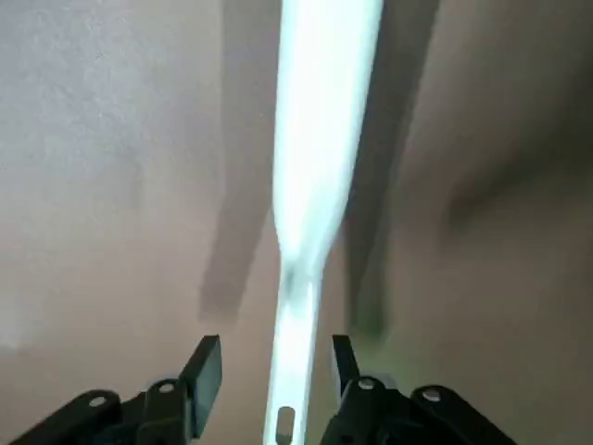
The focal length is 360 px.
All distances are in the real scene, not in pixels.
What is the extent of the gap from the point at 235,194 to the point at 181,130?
2.02 inches

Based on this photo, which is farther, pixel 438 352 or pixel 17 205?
pixel 438 352

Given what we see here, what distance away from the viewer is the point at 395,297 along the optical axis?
0.880ft

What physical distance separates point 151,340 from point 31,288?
3.97 inches

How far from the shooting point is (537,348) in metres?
0.285

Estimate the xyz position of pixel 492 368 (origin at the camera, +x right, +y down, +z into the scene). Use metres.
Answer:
(0.163, 0.121, 0.298)

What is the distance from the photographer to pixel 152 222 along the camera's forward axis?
24.8 cm

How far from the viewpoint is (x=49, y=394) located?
34.2 centimetres

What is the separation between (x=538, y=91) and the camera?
0.197 m

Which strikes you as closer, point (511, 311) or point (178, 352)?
point (511, 311)

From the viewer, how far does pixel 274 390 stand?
0.204m

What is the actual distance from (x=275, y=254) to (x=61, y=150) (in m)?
0.154

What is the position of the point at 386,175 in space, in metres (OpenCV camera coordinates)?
(0.056, -0.030, 0.225)

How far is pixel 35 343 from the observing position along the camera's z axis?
31.0cm

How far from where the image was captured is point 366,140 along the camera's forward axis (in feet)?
0.705

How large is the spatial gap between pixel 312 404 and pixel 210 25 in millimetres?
313

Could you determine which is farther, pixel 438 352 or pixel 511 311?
pixel 438 352
